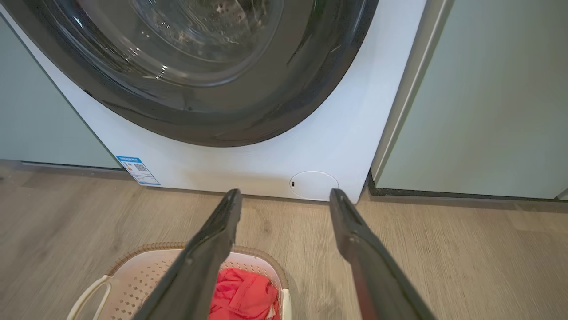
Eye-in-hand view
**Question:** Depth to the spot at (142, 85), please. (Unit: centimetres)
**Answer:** around 35.6 centimetres

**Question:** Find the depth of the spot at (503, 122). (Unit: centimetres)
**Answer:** around 34.8 centimetres

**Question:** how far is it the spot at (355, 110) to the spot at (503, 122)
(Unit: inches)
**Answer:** around 10.0 inches

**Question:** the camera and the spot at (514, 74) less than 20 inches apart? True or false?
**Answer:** true

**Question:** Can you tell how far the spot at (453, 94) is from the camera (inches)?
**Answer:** around 12.7 inches

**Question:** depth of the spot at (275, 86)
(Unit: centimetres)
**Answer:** around 30.0 centimetres

